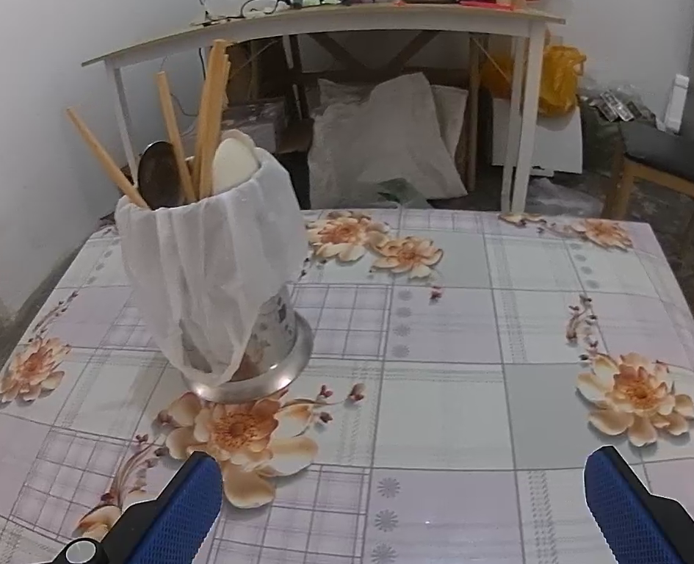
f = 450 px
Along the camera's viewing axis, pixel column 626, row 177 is 35.8 inches out.
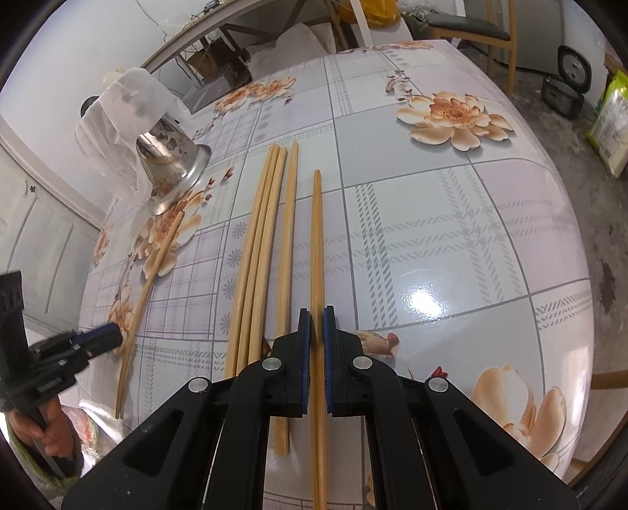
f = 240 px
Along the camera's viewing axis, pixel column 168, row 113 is 7.5 inches out.
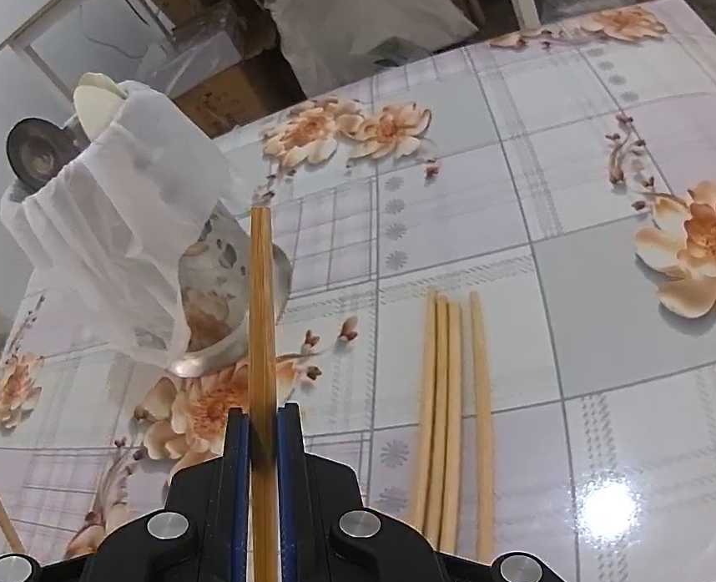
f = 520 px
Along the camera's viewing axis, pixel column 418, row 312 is 11.4 inches out.
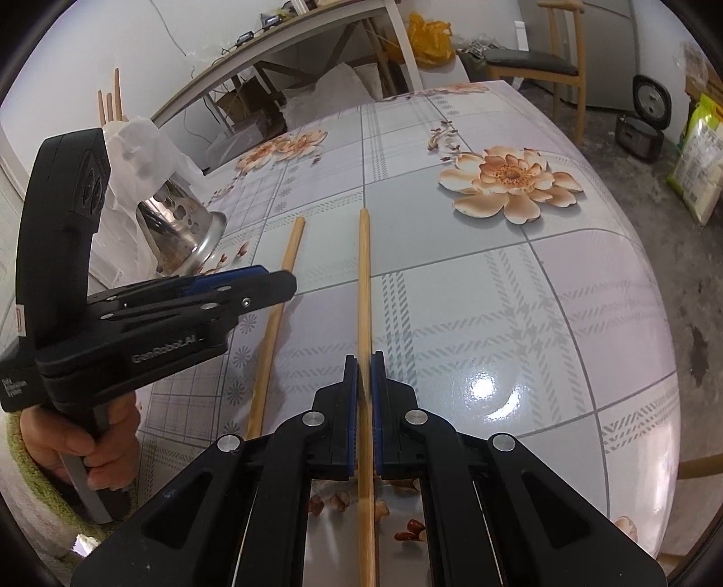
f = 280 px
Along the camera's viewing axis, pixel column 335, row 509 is 3.7 inches out.
